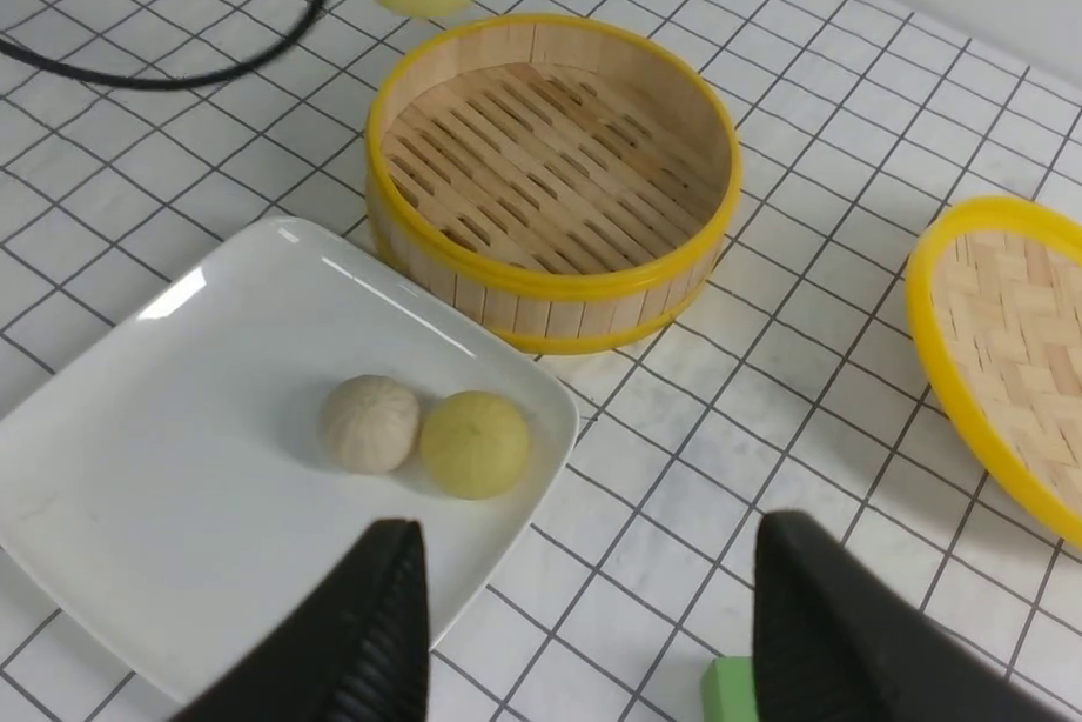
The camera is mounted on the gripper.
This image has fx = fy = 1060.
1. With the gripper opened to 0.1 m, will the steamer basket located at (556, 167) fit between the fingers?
No
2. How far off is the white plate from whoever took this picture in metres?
0.535
